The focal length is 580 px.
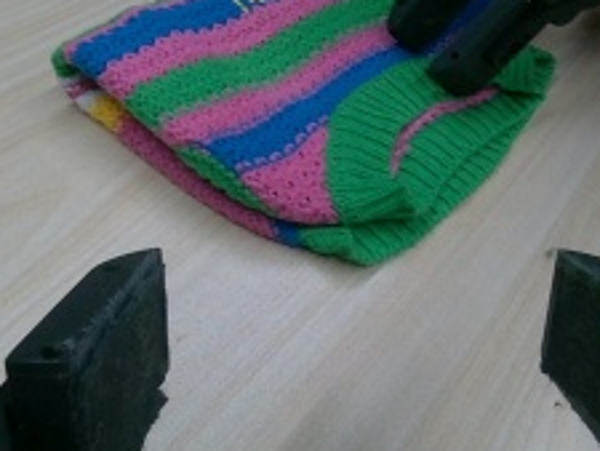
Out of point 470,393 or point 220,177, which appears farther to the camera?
point 220,177

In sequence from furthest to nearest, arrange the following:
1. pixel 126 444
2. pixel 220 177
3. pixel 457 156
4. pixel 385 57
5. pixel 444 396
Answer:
pixel 385 57
pixel 457 156
pixel 220 177
pixel 444 396
pixel 126 444

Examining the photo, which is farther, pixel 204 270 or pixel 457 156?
pixel 457 156

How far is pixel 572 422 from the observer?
0.508 feet

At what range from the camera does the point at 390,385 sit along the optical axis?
0.516 feet

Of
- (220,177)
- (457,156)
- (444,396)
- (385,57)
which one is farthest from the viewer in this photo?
(385,57)

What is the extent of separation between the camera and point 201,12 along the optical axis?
0.23m

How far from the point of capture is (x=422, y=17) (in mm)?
237

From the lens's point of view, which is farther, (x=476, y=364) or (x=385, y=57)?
(x=385, y=57)

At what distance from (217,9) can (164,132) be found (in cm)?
6.6

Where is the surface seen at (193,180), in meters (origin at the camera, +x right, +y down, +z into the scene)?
(-0.035, -0.015, 0.192)

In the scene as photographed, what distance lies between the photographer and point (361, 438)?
14.7 centimetres

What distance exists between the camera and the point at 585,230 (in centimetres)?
19.9

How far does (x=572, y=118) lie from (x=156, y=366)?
0.21 meters

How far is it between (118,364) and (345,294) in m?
0.10

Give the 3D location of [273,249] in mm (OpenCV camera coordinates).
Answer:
(-8, 8, 182)

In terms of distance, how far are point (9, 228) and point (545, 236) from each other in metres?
0.17

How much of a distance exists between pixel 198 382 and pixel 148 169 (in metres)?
0.08

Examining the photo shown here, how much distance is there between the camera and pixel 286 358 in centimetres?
16.0

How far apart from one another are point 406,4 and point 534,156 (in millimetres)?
78

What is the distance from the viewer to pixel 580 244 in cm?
19.5

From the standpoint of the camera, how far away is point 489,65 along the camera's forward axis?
216 millimetres

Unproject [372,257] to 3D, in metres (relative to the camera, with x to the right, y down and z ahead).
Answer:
(0.022, 0.010, 0.180)
